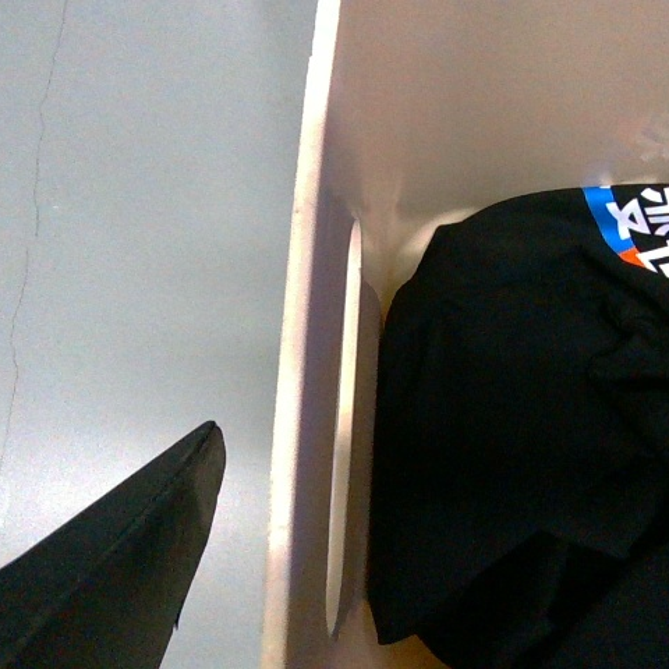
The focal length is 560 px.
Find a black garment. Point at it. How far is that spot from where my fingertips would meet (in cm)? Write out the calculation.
Where the fingertips would meet: pixel (452, 444), depth ≈ 10.2 cm
Black garment: pixel (549, 365), depth ≈ 24.6 cm
Ahead = object depth − fingertip depth = 24.6 − 10.2 = 14.4 cm
Right of the fingertips ≈ 5.8 cm
Down from the fingertips ≈ -0.8 cm
Distance = √(ahead² + right² + down²) = √(14.4² + 5.8² + (-0.8)²) = 15.5 cm
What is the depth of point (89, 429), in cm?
28.4
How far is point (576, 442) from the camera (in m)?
0.24
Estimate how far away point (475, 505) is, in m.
0.23
